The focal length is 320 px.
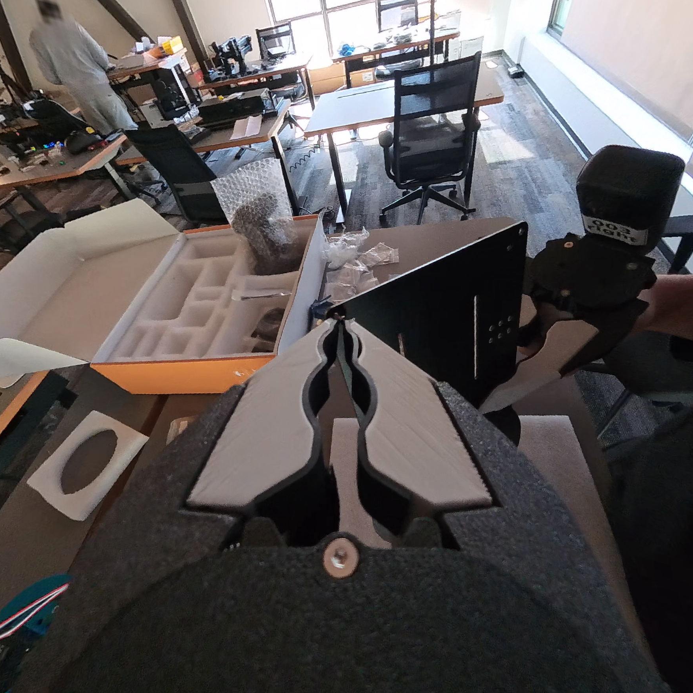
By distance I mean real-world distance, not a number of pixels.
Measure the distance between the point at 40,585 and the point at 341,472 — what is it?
0.984 ft

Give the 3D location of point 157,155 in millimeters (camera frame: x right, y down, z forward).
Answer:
(-1192, -1194, 2023)

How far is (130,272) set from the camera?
0.612m

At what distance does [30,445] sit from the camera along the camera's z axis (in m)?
1.713

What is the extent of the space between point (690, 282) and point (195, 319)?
594 millimetres

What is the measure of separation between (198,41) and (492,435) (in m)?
7.130

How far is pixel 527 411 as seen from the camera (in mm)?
384

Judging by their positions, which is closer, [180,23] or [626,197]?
[626,197]

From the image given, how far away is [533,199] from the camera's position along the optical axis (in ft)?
8.053

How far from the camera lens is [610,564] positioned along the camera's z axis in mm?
283

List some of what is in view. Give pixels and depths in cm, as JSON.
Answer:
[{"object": "flat black metal plate", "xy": [438, 301], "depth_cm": 17.2}, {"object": "white foam insert", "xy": [191, 315], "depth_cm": 51.6}]

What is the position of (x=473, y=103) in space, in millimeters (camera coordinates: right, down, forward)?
(718, -1364, 1827)

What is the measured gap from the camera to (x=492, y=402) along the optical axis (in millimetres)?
235

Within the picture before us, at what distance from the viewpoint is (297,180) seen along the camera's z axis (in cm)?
342.7

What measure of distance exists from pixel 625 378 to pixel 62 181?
6938 millimetres

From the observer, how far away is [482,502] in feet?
0.209

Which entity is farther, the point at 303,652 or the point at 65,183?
the point at 65,183

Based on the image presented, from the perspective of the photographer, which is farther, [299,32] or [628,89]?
[299,32]
